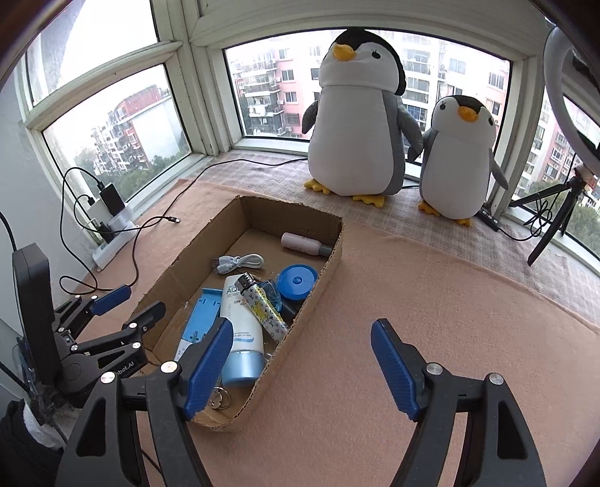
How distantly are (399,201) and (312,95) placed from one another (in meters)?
0.31

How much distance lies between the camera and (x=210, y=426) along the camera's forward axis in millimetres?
140

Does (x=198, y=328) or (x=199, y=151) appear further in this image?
(x=199, y=151)

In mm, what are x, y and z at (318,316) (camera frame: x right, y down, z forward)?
(20, 65, 262)

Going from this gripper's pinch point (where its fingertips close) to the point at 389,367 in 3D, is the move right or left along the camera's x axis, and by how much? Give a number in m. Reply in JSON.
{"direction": "right", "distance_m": 0.034}

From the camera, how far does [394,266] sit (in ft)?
0.96

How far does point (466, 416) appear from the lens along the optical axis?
0.16 metres

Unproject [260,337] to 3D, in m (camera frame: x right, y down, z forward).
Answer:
(-0.041, 0.078, 0.224)

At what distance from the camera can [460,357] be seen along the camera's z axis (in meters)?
0.20

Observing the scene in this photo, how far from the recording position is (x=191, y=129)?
52.1 centimetres

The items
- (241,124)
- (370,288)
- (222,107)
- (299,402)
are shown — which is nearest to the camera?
(299,402)

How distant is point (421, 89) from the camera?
296 mm

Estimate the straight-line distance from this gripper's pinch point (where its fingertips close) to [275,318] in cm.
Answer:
10.4

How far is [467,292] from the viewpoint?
25.3 cm

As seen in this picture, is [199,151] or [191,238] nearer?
[191,238]

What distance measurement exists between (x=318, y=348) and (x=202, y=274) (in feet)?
0.61

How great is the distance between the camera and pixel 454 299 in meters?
0.25

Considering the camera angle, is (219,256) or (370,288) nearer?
(370,288)

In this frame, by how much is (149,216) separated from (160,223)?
0.202 ft

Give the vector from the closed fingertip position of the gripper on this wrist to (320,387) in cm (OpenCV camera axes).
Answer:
(1.8, 9.3, 8.1)

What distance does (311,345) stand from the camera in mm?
241

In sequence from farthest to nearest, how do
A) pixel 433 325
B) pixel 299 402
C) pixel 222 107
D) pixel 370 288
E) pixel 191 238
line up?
pixel 222 107, pixel 191 238, pixel 370 288, pixel 433 325, pixel 299 402

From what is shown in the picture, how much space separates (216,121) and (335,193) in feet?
1.31

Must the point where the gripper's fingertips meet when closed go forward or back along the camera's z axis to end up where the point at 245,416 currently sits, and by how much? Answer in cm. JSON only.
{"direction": "forward", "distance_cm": 4.6}

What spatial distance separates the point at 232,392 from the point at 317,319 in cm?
12.6

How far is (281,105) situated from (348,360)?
0.56 m

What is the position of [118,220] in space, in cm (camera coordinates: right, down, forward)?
(-38.0, -8.4, 36.8)
